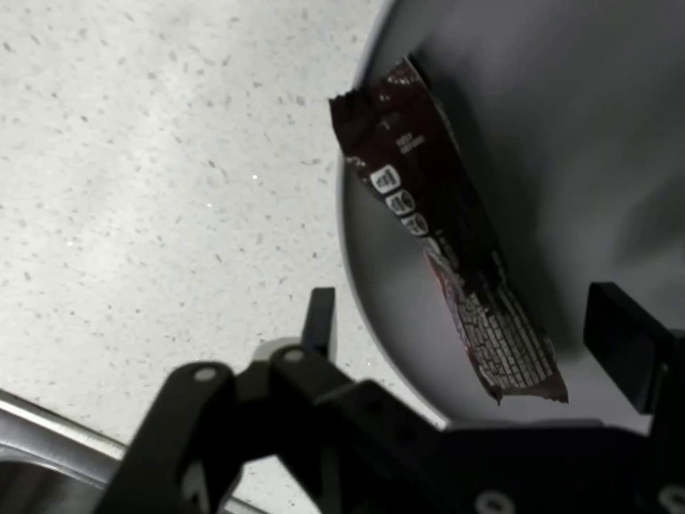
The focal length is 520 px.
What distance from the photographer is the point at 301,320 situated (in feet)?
0.735

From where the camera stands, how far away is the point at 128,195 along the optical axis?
203 mm

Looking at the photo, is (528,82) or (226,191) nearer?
(528,82)

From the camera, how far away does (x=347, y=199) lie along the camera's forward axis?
175 millimetres

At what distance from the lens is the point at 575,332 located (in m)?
0.207

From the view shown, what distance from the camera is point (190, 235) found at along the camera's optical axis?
0.686ft

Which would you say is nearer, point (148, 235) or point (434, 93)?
point (434, 93)

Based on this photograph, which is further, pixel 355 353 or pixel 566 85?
pixel 355 353

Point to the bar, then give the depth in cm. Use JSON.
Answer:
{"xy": [447, 192], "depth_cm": 15.9}

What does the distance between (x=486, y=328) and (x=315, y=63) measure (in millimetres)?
107

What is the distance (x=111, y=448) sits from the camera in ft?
0.914

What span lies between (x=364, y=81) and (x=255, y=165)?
2.18 inches

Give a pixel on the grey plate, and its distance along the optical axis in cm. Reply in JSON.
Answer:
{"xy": [589, 143], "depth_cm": 17.0}

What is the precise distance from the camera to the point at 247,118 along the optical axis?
0.599ft

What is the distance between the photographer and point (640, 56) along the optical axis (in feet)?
0.511

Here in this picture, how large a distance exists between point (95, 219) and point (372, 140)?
12.1 cm

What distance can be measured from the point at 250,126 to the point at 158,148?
0.036 m

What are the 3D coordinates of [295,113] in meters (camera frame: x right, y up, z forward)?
(-0.016, 0.050, 0.180)

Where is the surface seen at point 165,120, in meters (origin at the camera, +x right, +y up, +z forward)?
(-0.062, 0.048, 0.187)
